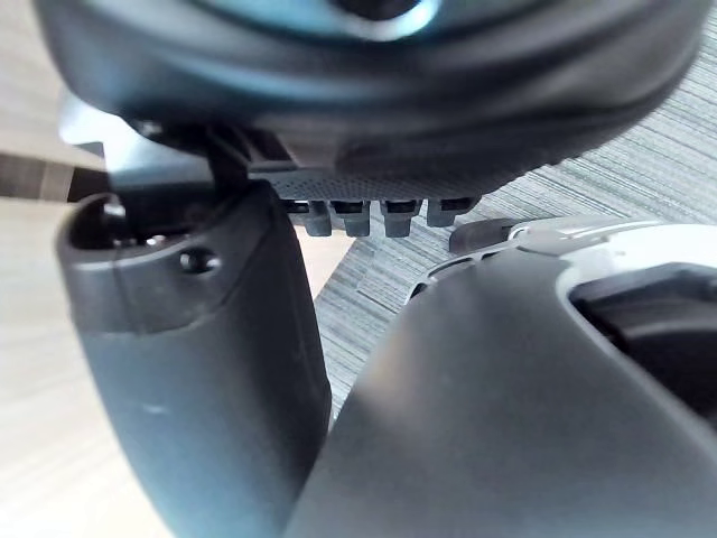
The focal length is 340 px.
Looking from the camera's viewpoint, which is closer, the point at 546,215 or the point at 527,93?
the point at 527,93

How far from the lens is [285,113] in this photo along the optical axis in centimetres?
4.9

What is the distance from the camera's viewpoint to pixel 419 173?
0.06 m

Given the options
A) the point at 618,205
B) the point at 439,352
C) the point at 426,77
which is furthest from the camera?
the point at 618,205

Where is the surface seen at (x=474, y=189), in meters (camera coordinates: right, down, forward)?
(0.024, -0.018, 0.073)

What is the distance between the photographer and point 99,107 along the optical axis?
49 millimetres

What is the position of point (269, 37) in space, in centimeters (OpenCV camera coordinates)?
(-1.1, -2.8, 4.1)

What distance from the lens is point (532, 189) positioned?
1.832ft

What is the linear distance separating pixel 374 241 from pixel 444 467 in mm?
601

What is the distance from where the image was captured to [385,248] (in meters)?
0.64

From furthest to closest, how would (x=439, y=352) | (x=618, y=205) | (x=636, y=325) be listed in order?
1. (x=618, y=205)
2. (x=636, y=325)
3. (x=439, y=352)

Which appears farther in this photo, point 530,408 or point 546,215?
point 546,215

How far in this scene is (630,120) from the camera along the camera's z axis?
0.187 feet

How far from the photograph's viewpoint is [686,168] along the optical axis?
49.6 cm

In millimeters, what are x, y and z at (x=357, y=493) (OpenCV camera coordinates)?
(-1, 32, 49)

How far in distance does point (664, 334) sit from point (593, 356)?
0.05m

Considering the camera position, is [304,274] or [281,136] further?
[304,274]

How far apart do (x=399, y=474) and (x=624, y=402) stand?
0.04 m

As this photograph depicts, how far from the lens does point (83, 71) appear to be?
45 millimetres

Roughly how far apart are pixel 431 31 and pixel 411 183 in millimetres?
30

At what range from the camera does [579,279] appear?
0.12 metres

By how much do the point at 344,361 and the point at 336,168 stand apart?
0.66 metres

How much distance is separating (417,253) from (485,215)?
0.14 m
